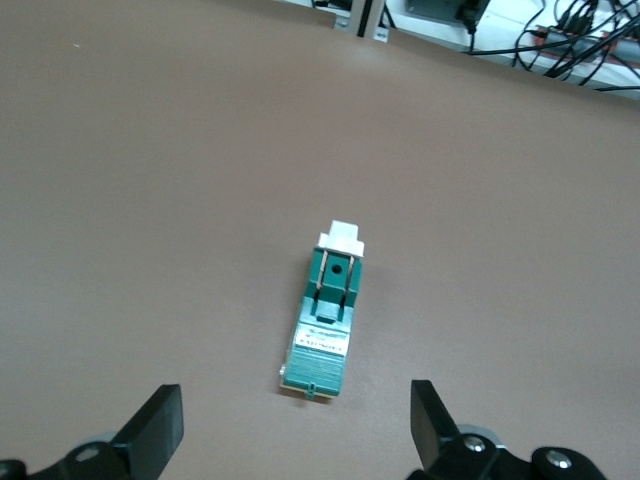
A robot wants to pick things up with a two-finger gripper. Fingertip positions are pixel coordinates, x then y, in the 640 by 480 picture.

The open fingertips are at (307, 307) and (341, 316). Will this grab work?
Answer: No

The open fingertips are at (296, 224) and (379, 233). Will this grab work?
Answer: No

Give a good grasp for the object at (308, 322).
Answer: [[286, 302], [362, 321]]

